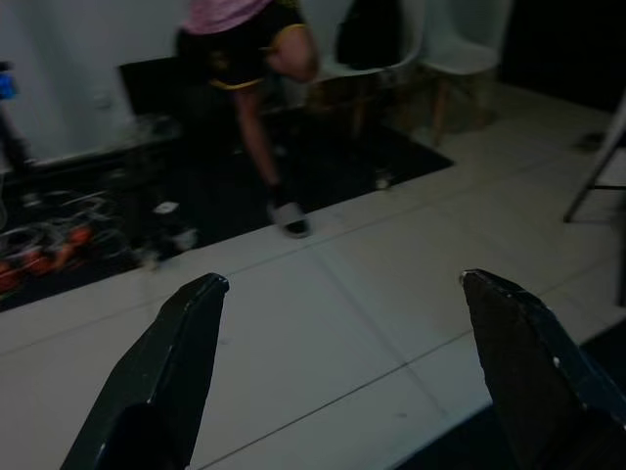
How far is the spot at pixel <565, 336> from the spot at pixel <432, 443> in cm? Answer: 89.9 centimeters
What's the depth of the spot at pixel <210, 305> in this frame in cm? Answer: 9.6 centimeters
Estimate how far from the lens the spot at pixel <432, 443> is. Give it in cm. Answer: 84.7 centimeters
Please compare the spot at pixel <565, 336> and the spot at pixel <484, 330> and say which is nearer to the camera. Answer: the spot at pixel <565, 336>
Which is the far one, the spot at pixel <354, 312> or the spot at pixel <548, 366>? Answer: the spot at pixel <354, 312>
